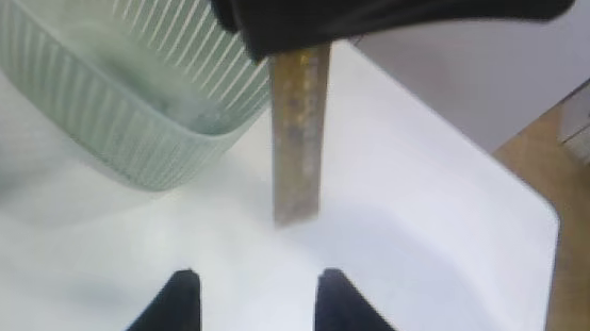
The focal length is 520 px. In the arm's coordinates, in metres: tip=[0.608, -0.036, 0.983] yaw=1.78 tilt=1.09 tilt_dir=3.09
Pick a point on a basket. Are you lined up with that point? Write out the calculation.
Basket: at (111, 111)
Where the gripper would land, going straight down: below the image
Gap right in the image ≈ -0.026 m
Gap up in the image ≈ 0.196 m
Image right, in the arm's axes = (cos(yaw), sin(yaw)) = (cos(1.78), sin(1.78)) = (-0.208, 0.978)
Image up, in the arm's axes = (-sin(yaw), cos(yaw)) = (-0.978, -0.208)
Move = gap right × image right + gap up × image up = -0.026 × (-0.208, 0.978) + 0.196 × (-0.978, -0.208) = (-0.186, -0.066) m
Goal = tip + move = (0.608, -0.036) + (-0.186, -0.066) = (0.422, -0.102) m
Distance to move = √((-0.186)² + (-0.066)²) = 0.197 m
Lined up (within 0.02 m)? 0.197 ≥ 0.02, so no
